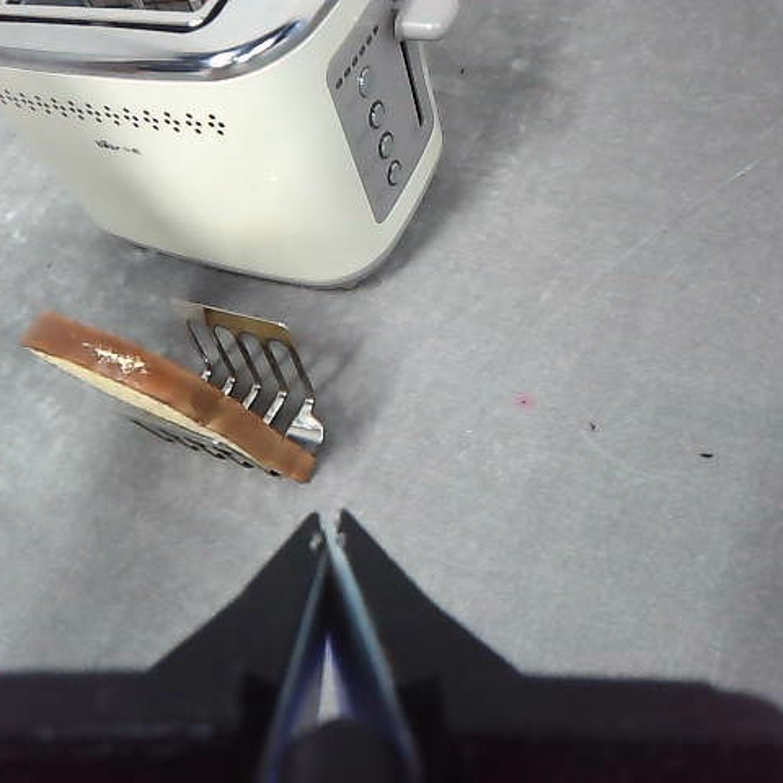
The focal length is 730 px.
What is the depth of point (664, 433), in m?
0.36
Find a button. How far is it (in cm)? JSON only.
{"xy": [366, 80], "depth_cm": 36.5}
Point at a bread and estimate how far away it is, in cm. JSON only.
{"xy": [137, 376], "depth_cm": 30.0}
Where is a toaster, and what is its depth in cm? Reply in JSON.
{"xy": [253, 137], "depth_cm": 35.2}
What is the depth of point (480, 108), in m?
0.51
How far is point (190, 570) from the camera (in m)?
0.41
